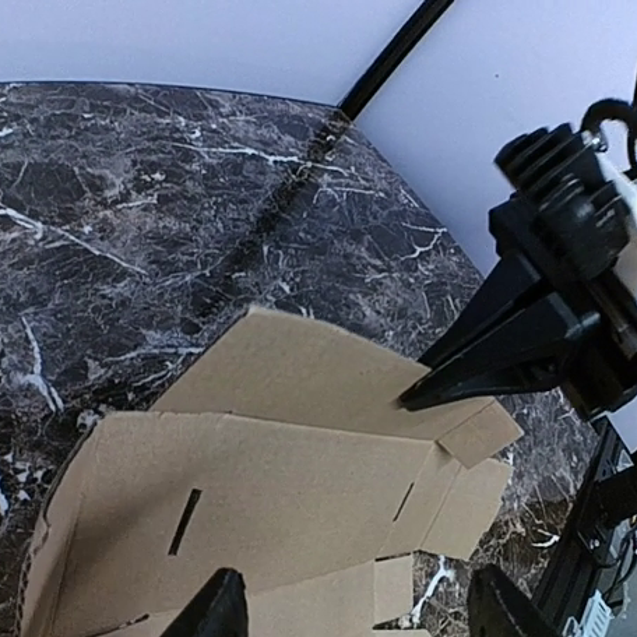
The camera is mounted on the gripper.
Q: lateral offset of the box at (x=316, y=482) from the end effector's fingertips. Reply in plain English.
Estimate: 1.9 cm left.
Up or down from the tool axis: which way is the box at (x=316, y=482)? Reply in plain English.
Shift down.
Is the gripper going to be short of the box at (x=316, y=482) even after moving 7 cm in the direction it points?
yep
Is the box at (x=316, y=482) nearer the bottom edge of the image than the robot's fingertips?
Nope.
